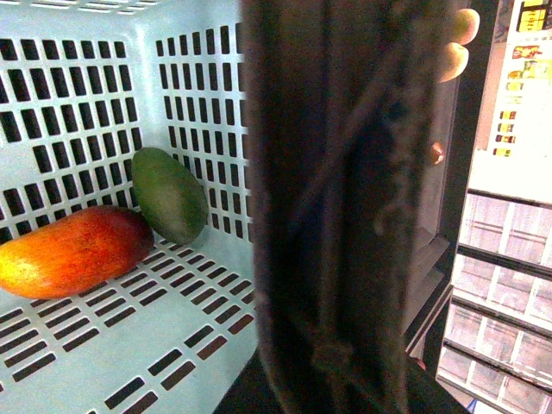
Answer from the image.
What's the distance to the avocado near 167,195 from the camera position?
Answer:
Maybe 29.5cm.
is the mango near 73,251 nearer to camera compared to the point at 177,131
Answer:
Yes.
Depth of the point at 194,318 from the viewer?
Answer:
Approximately 26.4cm.
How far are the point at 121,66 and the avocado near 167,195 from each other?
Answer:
About 11.6cm apart.
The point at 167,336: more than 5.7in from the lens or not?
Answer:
Yes.
